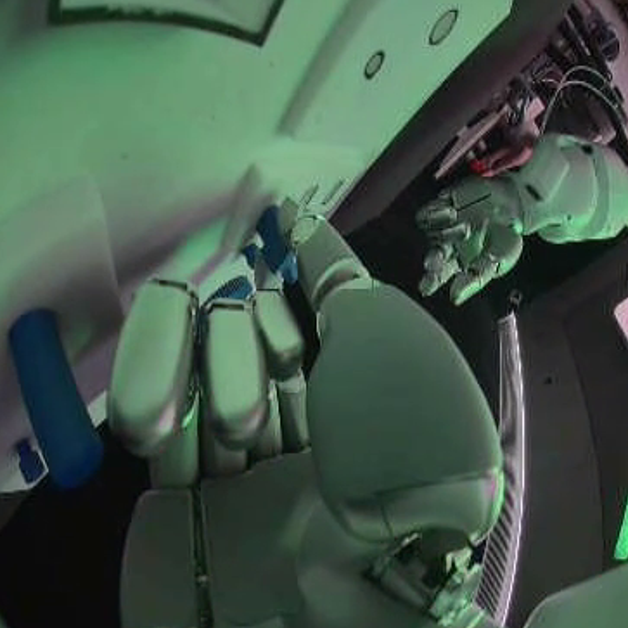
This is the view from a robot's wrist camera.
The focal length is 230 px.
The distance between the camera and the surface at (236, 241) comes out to 128 millimetres.
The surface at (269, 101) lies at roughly 73 millimetres from the camera.
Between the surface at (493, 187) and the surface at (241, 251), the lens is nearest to the surface at (241, 251).
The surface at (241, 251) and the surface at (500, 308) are 2996 millimetres apart.
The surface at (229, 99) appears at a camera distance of 61 millimetres.
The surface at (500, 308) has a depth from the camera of 2182 millimetres.
